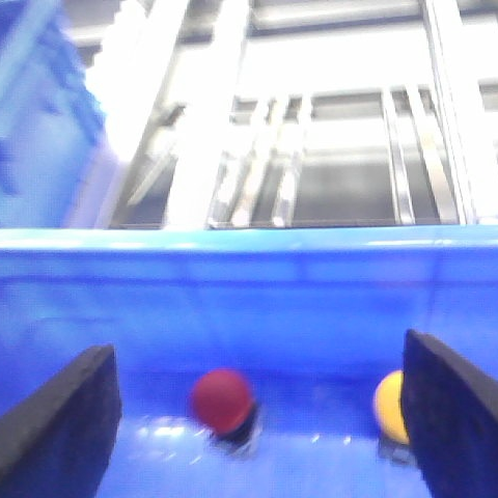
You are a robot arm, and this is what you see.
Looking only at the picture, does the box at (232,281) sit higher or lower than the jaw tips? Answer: Higher
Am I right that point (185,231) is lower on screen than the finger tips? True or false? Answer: False
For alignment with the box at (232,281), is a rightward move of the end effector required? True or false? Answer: False
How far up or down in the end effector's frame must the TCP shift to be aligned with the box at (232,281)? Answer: Down 5.6 cm
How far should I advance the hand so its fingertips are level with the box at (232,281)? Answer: 16.8 cm
